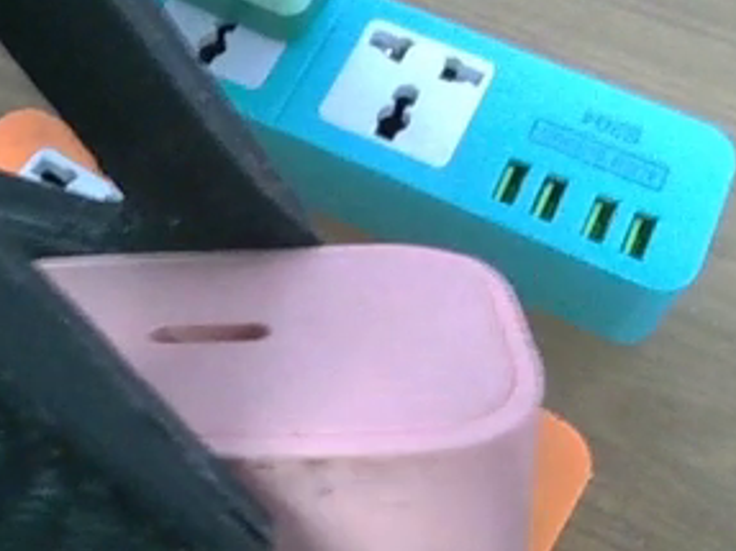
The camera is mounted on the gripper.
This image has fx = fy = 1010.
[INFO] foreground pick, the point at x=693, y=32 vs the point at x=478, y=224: The point at x=478, y=224.
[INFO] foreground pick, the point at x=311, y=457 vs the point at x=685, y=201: The point at x=311, y=457.
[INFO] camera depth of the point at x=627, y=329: 251mm.
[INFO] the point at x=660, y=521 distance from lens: 240mm.
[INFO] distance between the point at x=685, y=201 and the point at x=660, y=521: 74mm.
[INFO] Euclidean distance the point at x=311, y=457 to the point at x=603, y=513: 197mm.
